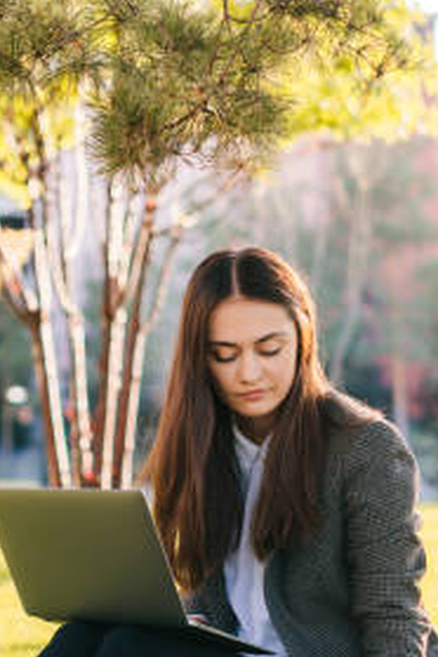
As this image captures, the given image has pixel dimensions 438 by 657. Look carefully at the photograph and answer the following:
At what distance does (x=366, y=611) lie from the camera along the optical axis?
8.61ft

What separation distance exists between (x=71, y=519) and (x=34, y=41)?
127 cm

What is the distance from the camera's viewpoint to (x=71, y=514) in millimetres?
2588

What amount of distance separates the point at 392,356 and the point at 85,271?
692cm

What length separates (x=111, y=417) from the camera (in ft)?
27.7

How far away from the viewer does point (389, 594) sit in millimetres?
2604

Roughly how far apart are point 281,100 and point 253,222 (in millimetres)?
24528

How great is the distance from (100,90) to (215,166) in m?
0.37

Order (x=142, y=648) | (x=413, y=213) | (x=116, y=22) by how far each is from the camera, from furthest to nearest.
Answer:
(x=413, y=213) → (x=116, y=22) → (x=142, y=648)

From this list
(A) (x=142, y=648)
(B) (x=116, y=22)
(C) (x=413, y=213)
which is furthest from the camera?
(C) (x=413, y=213)

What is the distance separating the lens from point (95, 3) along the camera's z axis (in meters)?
3.37

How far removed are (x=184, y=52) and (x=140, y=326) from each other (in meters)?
5.59

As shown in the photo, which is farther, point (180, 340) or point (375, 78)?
point (375, 78)

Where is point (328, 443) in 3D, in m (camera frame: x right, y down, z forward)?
(0.24, 0.25, 2.81)

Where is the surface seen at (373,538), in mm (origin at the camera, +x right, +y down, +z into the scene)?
(316, 429, 2664)

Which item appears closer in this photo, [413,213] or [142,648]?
[142,648]

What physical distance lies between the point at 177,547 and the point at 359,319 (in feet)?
86.5

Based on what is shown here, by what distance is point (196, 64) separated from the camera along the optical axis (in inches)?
128

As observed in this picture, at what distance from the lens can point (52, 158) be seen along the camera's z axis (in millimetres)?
8203

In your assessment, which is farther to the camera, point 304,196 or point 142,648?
point 304,196

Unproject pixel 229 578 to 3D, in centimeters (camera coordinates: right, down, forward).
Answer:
(2, 56, 294)

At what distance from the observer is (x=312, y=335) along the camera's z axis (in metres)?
2.87

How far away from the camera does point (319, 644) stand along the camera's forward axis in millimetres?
2677
